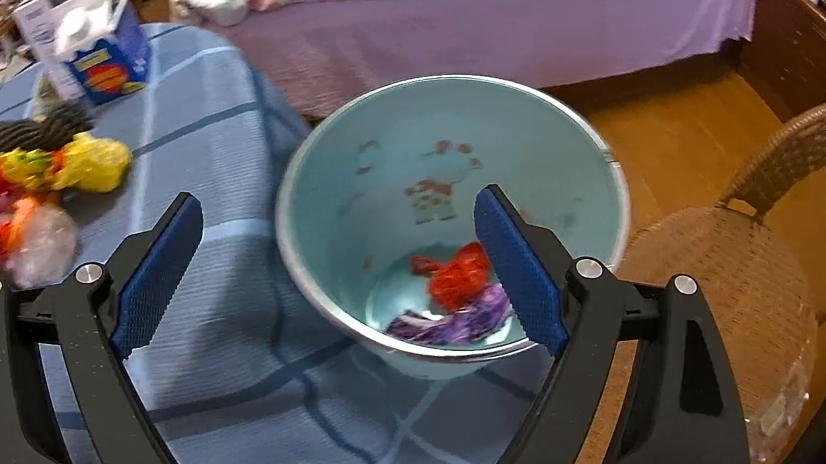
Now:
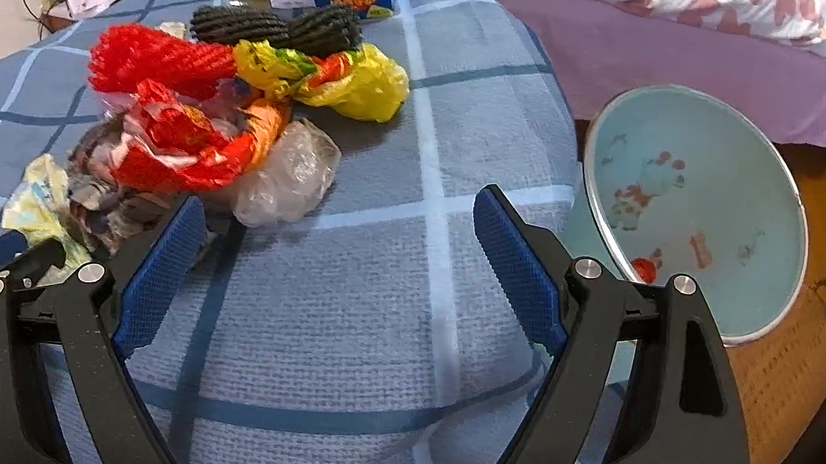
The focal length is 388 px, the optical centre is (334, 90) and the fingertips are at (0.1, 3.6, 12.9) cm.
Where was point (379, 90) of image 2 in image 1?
[89, 169]
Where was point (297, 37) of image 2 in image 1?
[43, 137]
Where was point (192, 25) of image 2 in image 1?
out of view
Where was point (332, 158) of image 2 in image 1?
[69, 229]
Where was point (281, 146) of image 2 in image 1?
[28, 227]
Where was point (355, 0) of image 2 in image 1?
[110, 82]
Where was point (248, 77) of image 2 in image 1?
[11, 177]
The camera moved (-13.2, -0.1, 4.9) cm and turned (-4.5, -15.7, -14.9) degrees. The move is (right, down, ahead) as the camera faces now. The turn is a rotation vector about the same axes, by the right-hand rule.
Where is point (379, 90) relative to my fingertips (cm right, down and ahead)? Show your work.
In image 1: (89, 169)
Lens distortion: too large to triangulate
Depth by eye: about 21.5 cm
Right of the camera = (x - centre x) * depth / focal length = (379 - 334) * 21.5 / 388 = 2.5 cm
Down from the camera = (y - centre y) * depth / focal length = (90 - 90) * 21.5 / 388 = 0.0 cm
Offset = (right, down, depth) - fingertips = (2.5, 0.0, 21.5) - (0.1, 3.6, 12.9) = (2.4, -3.6, 8.6) cm
Would the fingertips close on that exact spot? no
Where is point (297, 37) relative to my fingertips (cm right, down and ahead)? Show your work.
In image 1: (43, 137)
Lens distortion: too large to triangulate
Depth by eye: about 24.1 cm
Right of the camera = (x - centre x) * depth / focal length = (297 - 334) * 24.1 / 388 = -2.3 cm
Down from the camera = (y - centre y) * depth / focal length = (37 - 90) * 24.1 / 388 = -3.3 cm
Offset = (right, down, depth) - fingertips = (-2.3, -3.3, 24.1) - (0.1, 3.6, 12.9) = (-2.4, -6.9, 11.2) cm
Would the fingertips close on that exact spot? no
